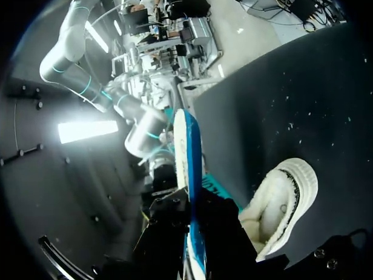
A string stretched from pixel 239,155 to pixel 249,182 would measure 7.7 cm.
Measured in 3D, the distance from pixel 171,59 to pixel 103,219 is 477.4 cm.
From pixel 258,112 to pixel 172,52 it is 402.4 cm.
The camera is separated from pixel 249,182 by 27.5 cm.
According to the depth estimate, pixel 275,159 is 17.1 cm from the camera.
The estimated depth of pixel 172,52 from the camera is 320.8 cm.
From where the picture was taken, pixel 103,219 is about 216.4 cm away.
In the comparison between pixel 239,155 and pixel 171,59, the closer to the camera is pixel 239,155.
